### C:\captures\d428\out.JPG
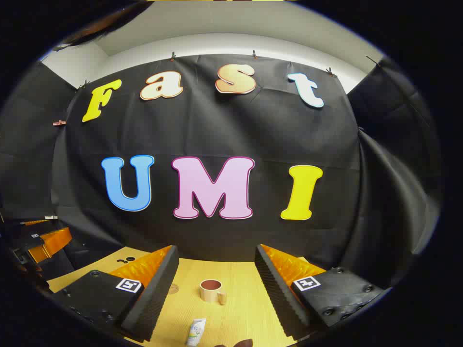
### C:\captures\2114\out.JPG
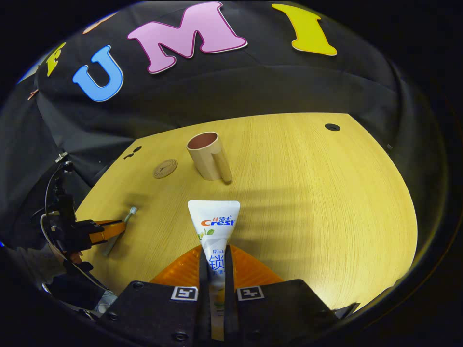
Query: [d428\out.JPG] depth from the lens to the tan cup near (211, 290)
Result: 36.3 centimetres from the camera.
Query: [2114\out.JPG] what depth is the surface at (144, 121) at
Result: I'd estimate 63.1 centimetres.
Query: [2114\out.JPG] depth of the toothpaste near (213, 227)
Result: Its depth is about 13.3 centimetres.
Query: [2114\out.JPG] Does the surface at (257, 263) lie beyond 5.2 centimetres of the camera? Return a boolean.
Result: true
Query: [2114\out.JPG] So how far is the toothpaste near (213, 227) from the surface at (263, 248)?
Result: It's about 12.8 centimetres.
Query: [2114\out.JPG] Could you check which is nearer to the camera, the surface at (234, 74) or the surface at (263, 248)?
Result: The surface at (263, 248).
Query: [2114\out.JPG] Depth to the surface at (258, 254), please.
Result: The depth is 20.5 centimetres.
